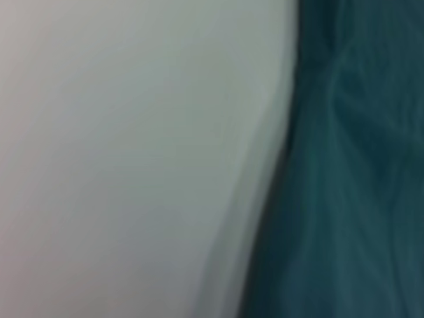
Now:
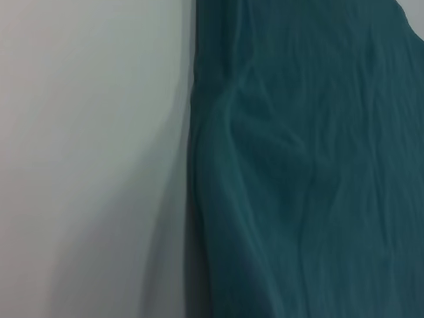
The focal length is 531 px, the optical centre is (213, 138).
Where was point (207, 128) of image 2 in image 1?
[312, 100]
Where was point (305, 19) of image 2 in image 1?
[394, 4]
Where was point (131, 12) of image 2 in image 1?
out of view
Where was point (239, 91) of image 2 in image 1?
[339, 67]
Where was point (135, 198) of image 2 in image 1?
[254, 157]
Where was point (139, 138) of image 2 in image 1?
[256, 104]
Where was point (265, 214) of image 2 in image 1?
[361, 184]
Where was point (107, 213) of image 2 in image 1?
[233, 167]
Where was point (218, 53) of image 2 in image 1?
[321, 31]
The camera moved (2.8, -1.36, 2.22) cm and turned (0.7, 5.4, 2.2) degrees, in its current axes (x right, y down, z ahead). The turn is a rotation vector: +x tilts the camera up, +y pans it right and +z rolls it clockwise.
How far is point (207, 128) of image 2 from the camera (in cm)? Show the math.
In image 1: (312, 100)
Lens distortion: small
With the camera's turn undone = (312, 100) rotated by (-0.7, -5.4, -2.2) degrees = (260, 104)
Shift in x = 260 - 207 = 53 px
Pixels from centre = 260 - 213 = 47 px
Depth = (focal length * move right - pixels from centre * move ahead) / shift = (531 * 2.8 - 47 * 2.22) / 53 = (1486.8 - 104.34) / 53 = 1382.46 / 53 = 26.1 cm
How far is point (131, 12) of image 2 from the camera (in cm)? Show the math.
In image 1: out of view, so can't triangulate
Depth by eye ~ 25.8 cm
